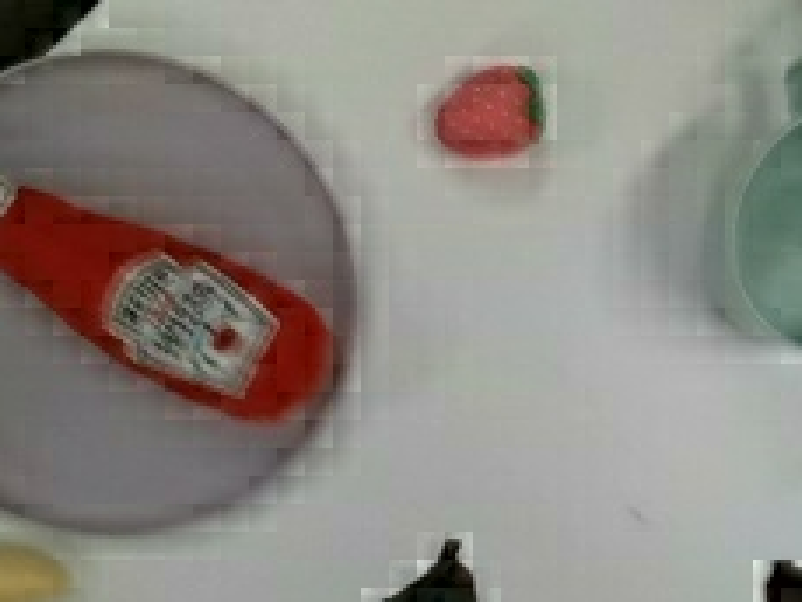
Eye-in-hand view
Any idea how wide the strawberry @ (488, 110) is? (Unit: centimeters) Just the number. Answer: 5.3
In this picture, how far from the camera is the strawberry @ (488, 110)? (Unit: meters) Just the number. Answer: 0.603
